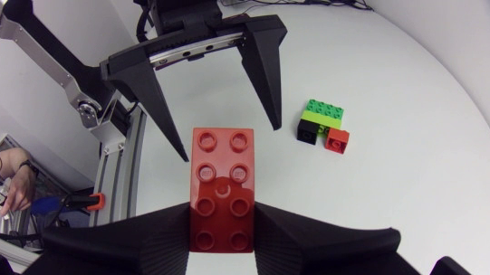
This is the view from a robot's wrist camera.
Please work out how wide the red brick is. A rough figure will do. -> 3 centimetres
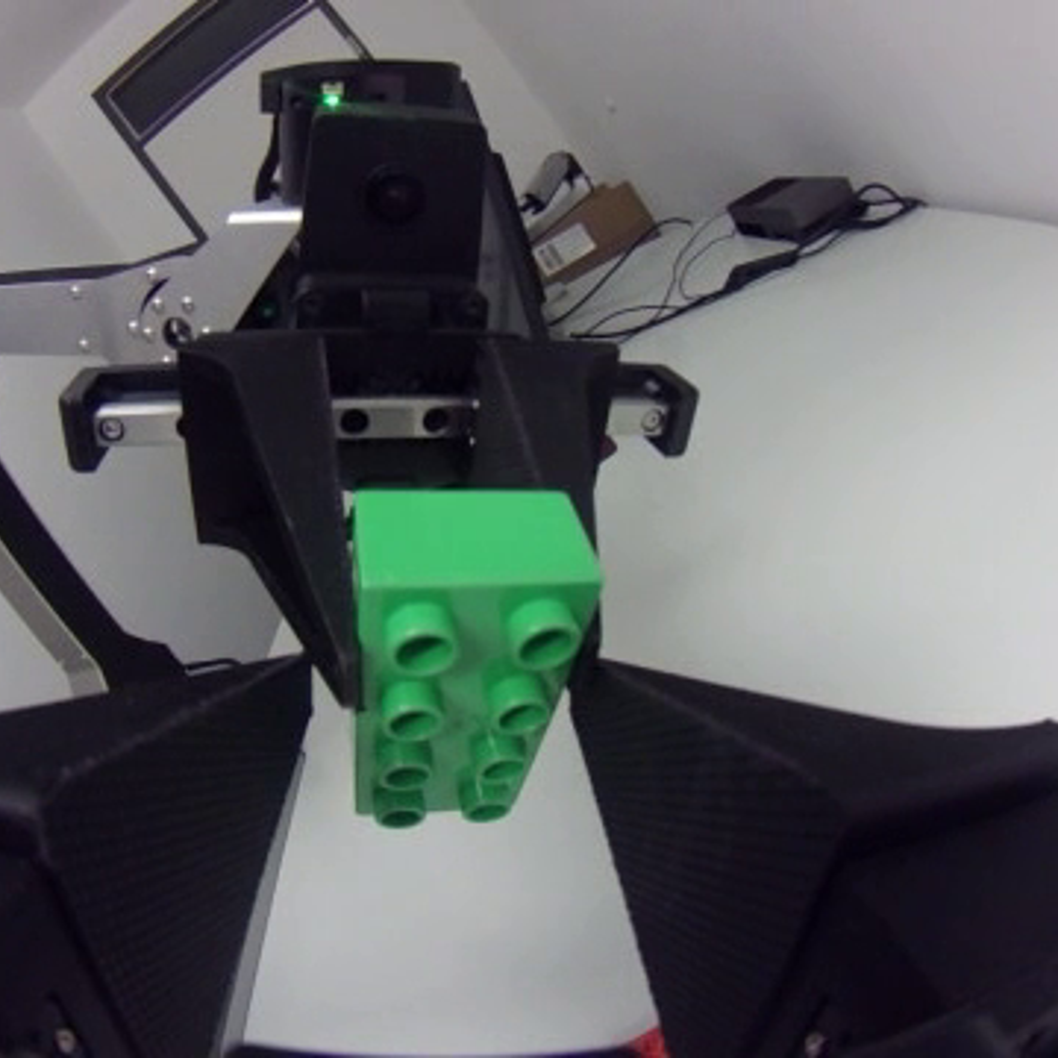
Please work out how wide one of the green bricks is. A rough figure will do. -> 3 centimetres
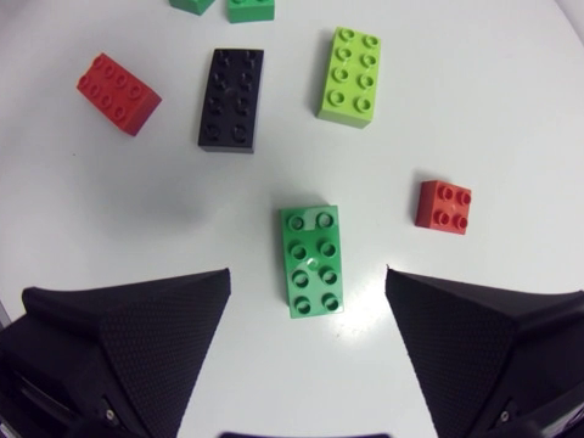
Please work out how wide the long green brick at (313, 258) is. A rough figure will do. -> 3 centimetres
